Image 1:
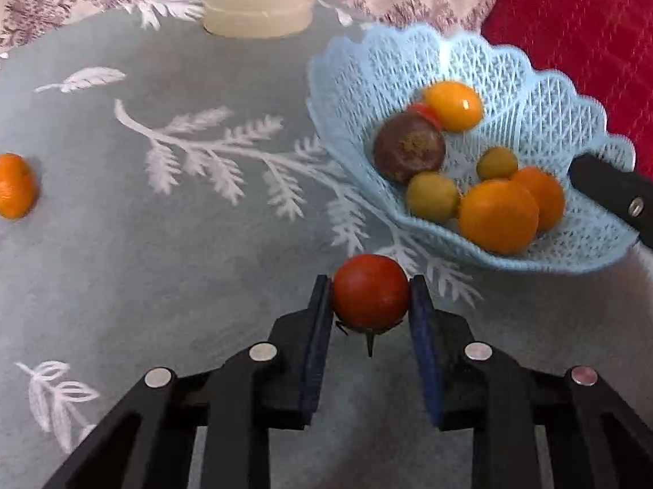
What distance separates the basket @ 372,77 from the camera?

~23.4 centimetres

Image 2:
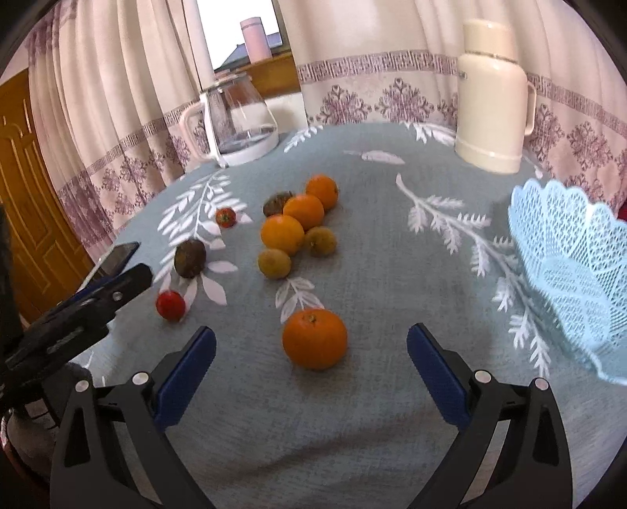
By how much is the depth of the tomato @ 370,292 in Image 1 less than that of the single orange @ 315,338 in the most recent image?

2.6 centimetres

